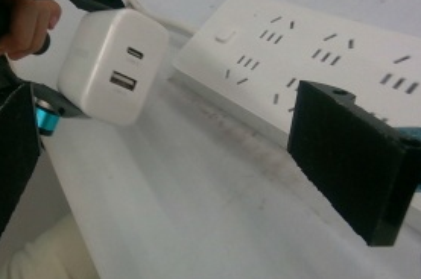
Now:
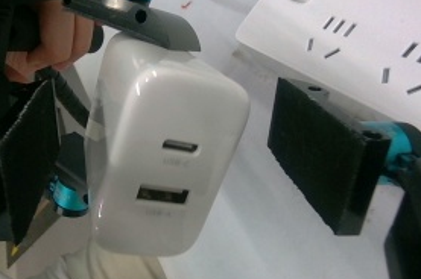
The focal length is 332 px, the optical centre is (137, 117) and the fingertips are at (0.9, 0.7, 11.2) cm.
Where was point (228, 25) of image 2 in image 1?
[166, 56]
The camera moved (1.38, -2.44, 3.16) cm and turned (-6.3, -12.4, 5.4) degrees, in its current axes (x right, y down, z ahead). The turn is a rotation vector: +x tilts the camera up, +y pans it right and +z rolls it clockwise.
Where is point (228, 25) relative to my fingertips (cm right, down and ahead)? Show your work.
Match in image 1: (166, 56)
Lens distortion: small
Corrected for the turn = (166, 56) rotated by (6.3, 12.4, -5.4) degrees = (235, 8)
Parallax in y = 8 - 25 = -17 px
Pixels from centre = 8 - 117 = -109 px
Depth = (focal length * move down - pixels from centre * move ahead) / parallax = (332 * (-2.44) - (-109) * 3.16) / (-17) = (-810.08 - (-344.44)) / (-17) = -465.64 / (-17) = 27.4 cm
Right of the camera = (x - centre x) * depth / focal length = (228 - 137) * 27.4 / 332 = 7.5 cm
Down from the camera = (y - centre y) * depth / focal length = (25 - 117) * 27.4 / 332 = -7.6 cm
Offset = (right, down, depth) - fingertips = (7.5, -7.6, 27.4) - (0.9, 0.7, 11.2) = (6.6, -8.3, 16.2) cm
Between the fingers? no
